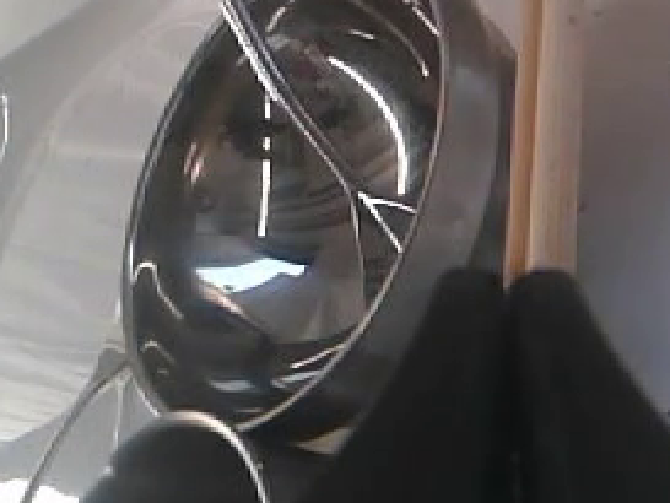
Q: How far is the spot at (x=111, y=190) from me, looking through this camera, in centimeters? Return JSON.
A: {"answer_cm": 53.8}
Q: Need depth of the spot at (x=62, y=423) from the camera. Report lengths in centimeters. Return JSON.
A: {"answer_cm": 48.0}
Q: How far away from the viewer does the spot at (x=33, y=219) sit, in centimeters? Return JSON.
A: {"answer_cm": 58.1}
